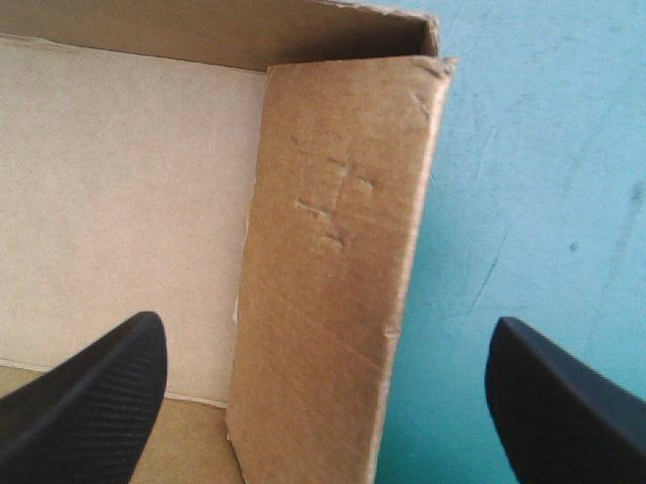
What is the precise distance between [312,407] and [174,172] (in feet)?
0.459

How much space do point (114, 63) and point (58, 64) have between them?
2.9 cm

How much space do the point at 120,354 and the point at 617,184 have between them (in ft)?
0.743

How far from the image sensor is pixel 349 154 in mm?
159

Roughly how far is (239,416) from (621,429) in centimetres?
18.0

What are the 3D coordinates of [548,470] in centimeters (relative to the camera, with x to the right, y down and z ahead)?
(4.2, 4.7, 9.4)

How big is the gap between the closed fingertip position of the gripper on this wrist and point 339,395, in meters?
0.045

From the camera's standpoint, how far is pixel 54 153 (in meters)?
0.258

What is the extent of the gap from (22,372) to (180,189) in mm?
132

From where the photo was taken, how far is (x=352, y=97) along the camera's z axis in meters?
0.159

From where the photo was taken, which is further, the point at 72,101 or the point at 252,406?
the point at 72,101

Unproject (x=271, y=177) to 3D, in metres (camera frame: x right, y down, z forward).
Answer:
(-0.021, -0.017, 0.207)

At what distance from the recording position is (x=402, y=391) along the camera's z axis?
0.837ft

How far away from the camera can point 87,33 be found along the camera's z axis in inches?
8.74

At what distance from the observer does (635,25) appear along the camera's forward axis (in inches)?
8.86

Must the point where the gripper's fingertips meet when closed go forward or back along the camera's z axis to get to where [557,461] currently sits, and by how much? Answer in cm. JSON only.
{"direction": "back", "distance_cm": 3.2}

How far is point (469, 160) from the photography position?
0.786ft

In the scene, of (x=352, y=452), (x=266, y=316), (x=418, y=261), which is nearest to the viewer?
(x=352, y=452)

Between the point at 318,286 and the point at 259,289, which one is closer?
the point at 318,286

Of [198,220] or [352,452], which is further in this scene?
[198,220]

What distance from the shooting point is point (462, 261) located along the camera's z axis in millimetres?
245

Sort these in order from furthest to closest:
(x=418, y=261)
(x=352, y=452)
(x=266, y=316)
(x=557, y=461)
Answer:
(x=418, y=261) → (x=266, y=316) → (x=352, y=452) → (x=557, y=461)

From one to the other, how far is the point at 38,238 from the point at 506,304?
0.241 meters

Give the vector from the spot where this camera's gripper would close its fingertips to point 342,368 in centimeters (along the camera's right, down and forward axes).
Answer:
(0.5, 1.6, 3.6)

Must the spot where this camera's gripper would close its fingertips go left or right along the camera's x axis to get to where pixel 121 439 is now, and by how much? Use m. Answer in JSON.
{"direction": "left", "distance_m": 0.041}

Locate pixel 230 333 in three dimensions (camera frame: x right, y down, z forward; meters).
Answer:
(-0.047, 0.060, 0.260)

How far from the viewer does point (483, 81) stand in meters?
0.234
